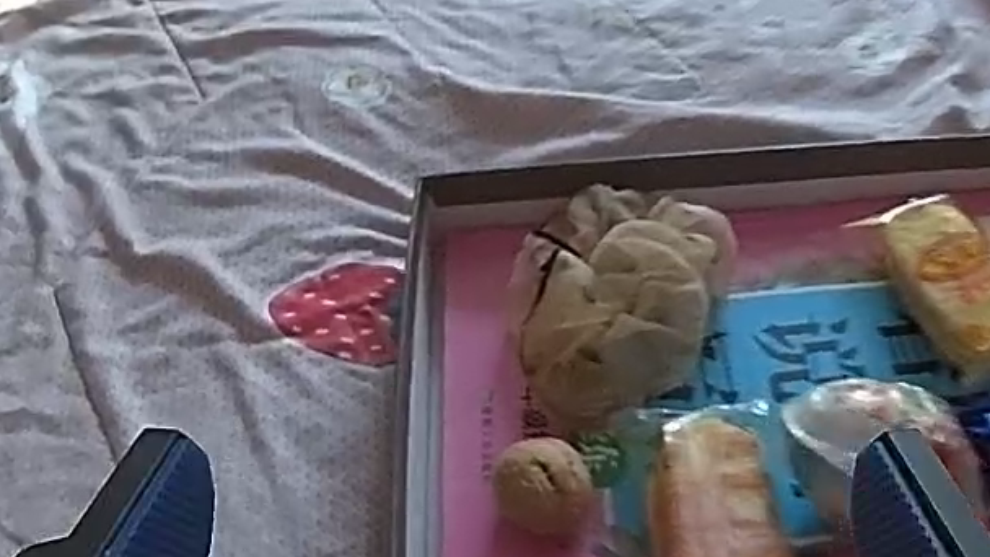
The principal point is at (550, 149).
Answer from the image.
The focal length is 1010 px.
Output the position of the beige scrunchie relative to the camera: x, y, z in mm, axes x right, y down, z forward.
(29, 39, 368)

Where in 3D space is the walnut, relative to the camera? Use the camera axes x right, y down, z forward and give the answer in mm.
(0, 100, 315)

